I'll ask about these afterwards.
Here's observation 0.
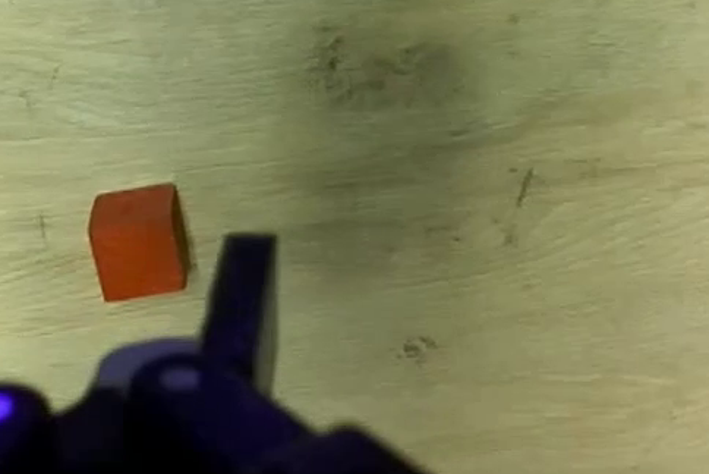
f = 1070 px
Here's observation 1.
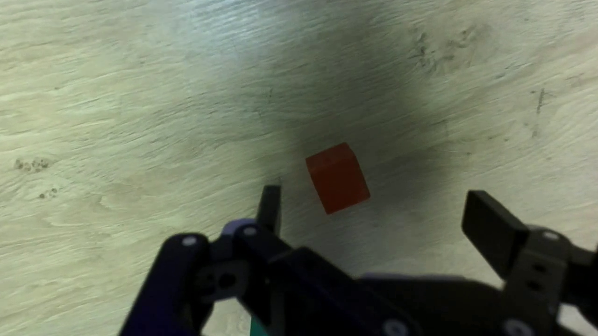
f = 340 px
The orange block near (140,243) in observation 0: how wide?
Probably around 45 mm.

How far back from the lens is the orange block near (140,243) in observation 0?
507 mm or so.

